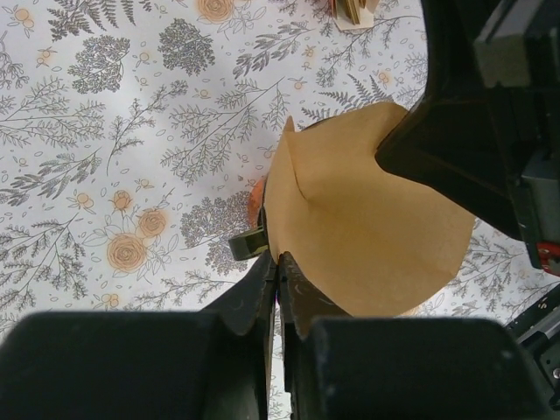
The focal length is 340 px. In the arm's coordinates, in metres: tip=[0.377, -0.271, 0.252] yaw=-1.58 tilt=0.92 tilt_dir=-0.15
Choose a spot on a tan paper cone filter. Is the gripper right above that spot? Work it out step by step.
Tan paper cone filter: pixel (367, 219)
Spot straight below the gripper: (238, 238)
Gap right in the image: about 0.054 m
Gap up in the image: about 0.018 m
Image right, in the arm's axes = (cos(yaw), sin(yaw)) = (cos(-1.58), sin(-1.58)) = (-0.009, -1.000)
Image up, in the arm's axes = (-sin(yaw), cos(yaw)) = (1.000, -0.009)
Move = gap right * image right + gap up * image up = 0.054 * (-0.009, -1.000) + 0.018 * (1.000, -0.009) = (0.018, -0.054) m
Goal = tip + move = (0.377, -0.271) + (0.018, -0.054) = (0.395, -0.325) m
Distance to move = sqrt(0.018^2 + (-0.054)^2) = 0.057 m
Lined up (within 0.02 m)? 0.057 >= 0.02, so no
